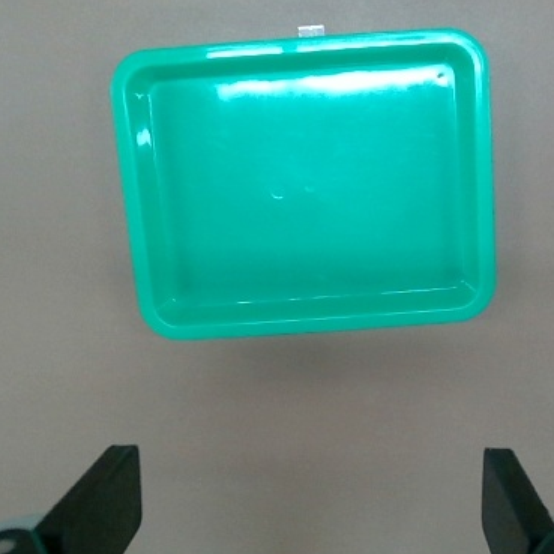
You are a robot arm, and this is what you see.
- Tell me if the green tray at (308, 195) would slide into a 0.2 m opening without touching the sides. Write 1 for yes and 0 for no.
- 0
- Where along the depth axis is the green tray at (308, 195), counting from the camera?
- 55.3 cm.
